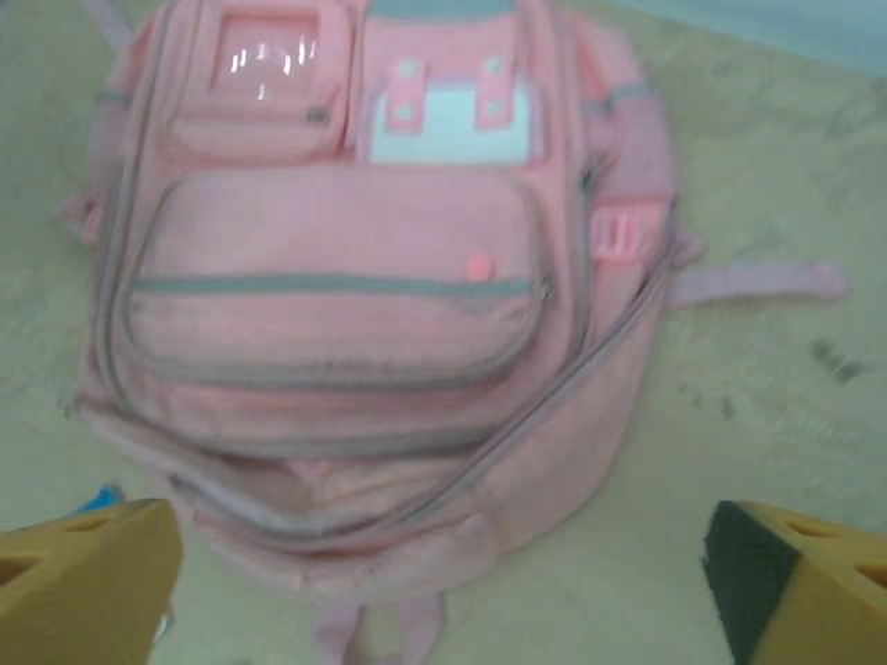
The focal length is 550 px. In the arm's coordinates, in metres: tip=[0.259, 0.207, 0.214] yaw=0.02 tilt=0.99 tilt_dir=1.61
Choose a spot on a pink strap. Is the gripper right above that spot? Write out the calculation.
Pink strap: pixel (420, 617)
Spot straight below the gripper: (461, 599)
Gap right in the image ≈ -0.020 m
Gap up in the image ≈ -0.008 m
Image right, in the arm's axes = (cos(yaw), sin(yaw)) = (cos(0.02), sin(0.02)) = (1.000, 0.020)
Image up, in the arm's axes = (-sin(yaw), cos(yaw)) = (-0.020, 1.000)
Move = gap right × image right + gap up × image up = -0.020 × (1.000, 0.020) + (-0.008) × (-0.020, 1.000) = (-0.020, -0.008) m
Goal = tip + move = (0.259, 0.207) + (-0.020, -0.008) = (0.239, 0.199) m
Length of the move = √((-0.020)² + (-0.008)²) = 0.022 m
Lined up (within 0.02 m)? 0.022 ≥ 0.02, so no
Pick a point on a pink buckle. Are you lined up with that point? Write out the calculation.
Pink buckle: pixel (408, 75)
Spot straight below the gripper: (461, 599)
Gap right in the image ≈ -0.030 m
Gap up in the image ≈ 0.310 m
Image right, in the arm's axes = (cos(yaw), sin(yaw)) = (cos(0.02), sin(0.02)) = (1.000, 0.020)
Image up, in the arm's axes = (-sin(yaw), cos(yaw)) = (-0.020, 1.000)
Move = gap right × image right + gap up × image up = -0.030 × (1.000, 0.020) + 0.310 × (-0.020, 1.000) = (-0.036, 0.309) m
Goal = tip + move = (0.259, 0.207) + (-0.036, 0.309) = (0.223, 0.516) m
Length of the move = √((-0.036)² + 0.309²) = 0.311 m
Lined up (within 0.02 m)? 0.311 ≥ 0.02, so no
